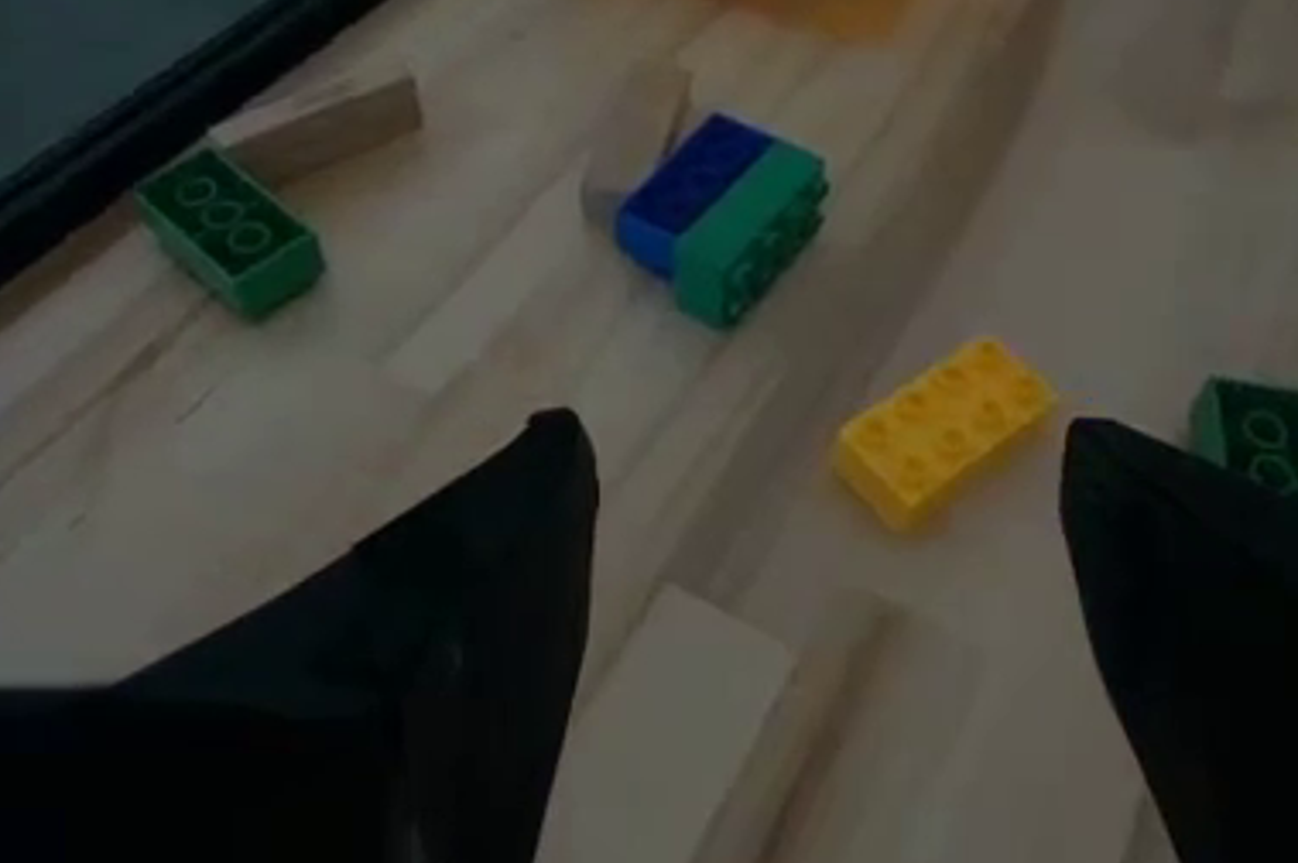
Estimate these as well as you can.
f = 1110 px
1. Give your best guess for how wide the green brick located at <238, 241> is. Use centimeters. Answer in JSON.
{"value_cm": 3.6}
